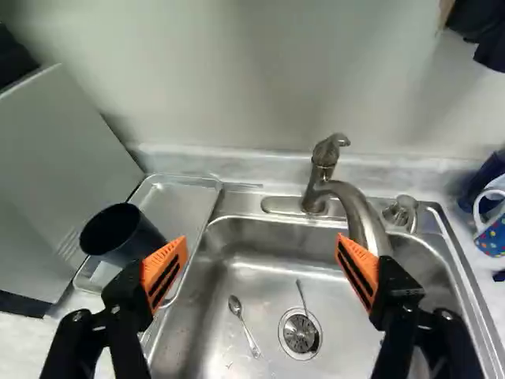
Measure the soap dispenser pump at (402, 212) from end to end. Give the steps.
Real size: about 7.8 cm
Edge pixels: (395, 227), (410, 196)
Apparent size = sqrt((410 - 395)^2 + (227 - 196)^2) = 34 px
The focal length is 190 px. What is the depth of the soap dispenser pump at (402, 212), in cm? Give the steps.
Distance = focal length * real size / apparent size = 190 * 7.8 / 34 = 43.6 cm
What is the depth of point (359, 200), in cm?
24.3
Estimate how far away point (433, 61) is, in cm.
30.0
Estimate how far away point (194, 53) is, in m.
0.346
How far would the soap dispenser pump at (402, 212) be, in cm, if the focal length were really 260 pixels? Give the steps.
Distance = focal length * real size / apparent size = 260 * 7.8 / 34 = 59.6 cm
